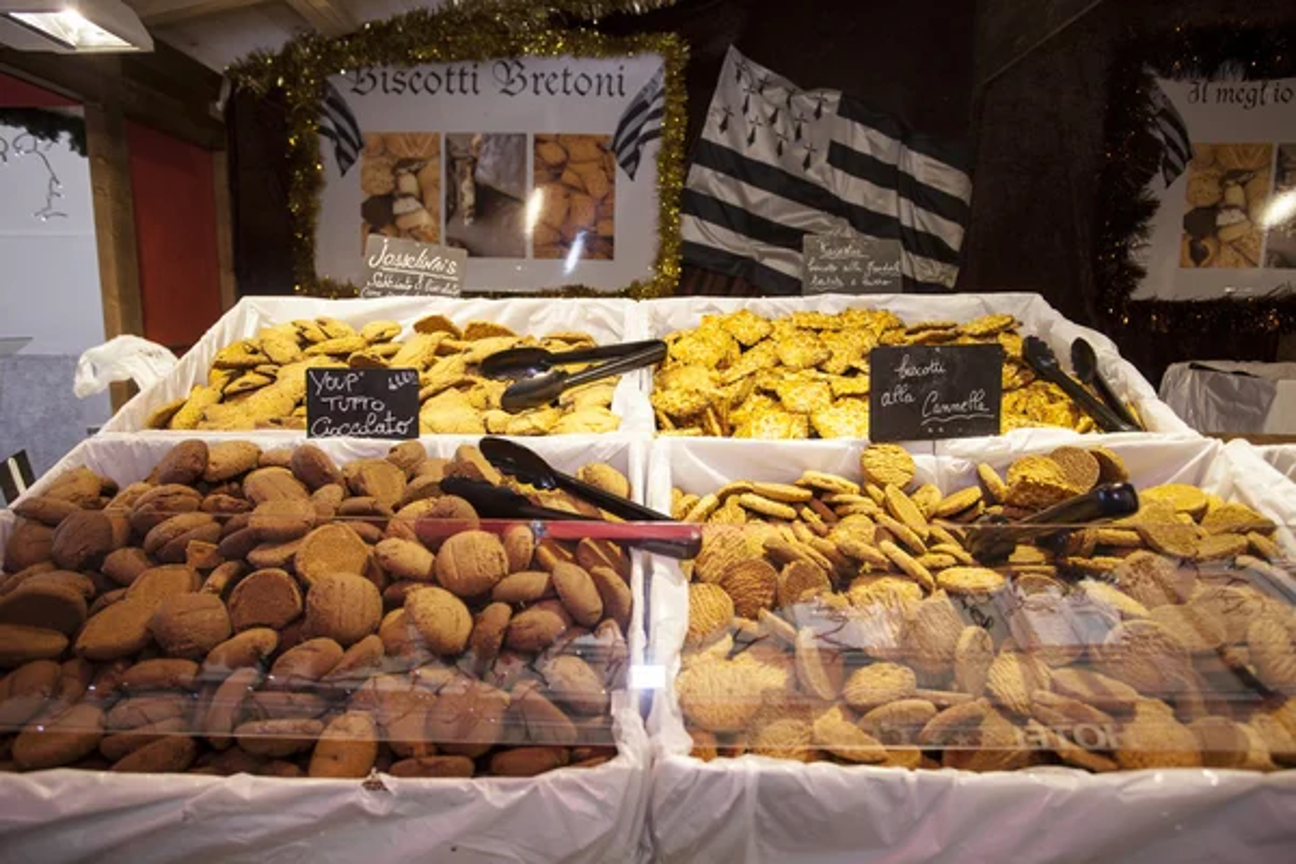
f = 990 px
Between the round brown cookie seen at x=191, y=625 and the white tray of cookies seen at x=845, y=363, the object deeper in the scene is the white tray of cookies.
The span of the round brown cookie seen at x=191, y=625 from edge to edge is 2.1 inches.
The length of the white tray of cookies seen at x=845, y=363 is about 24.3 inches.
